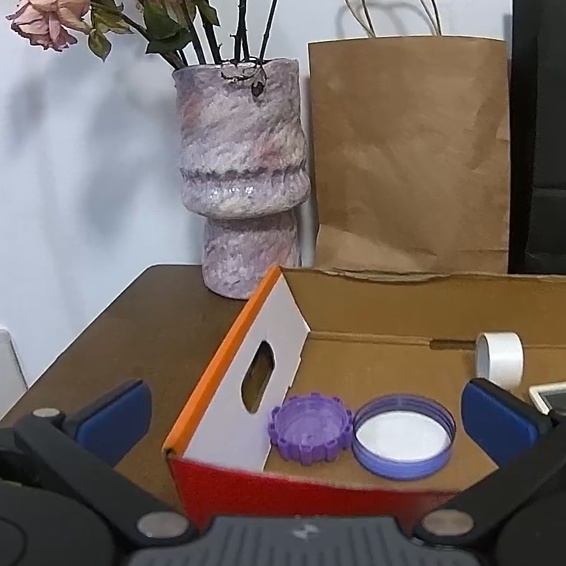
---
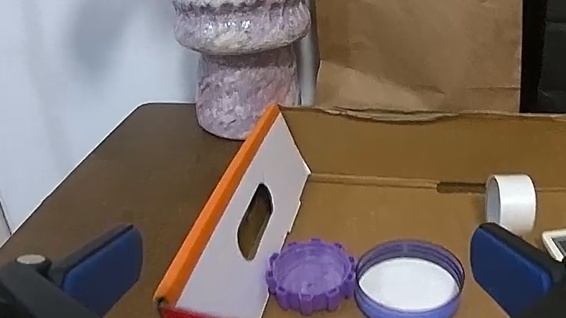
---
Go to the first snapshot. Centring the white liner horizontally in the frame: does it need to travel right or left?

Left.

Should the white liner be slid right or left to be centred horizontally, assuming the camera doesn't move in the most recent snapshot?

Left.

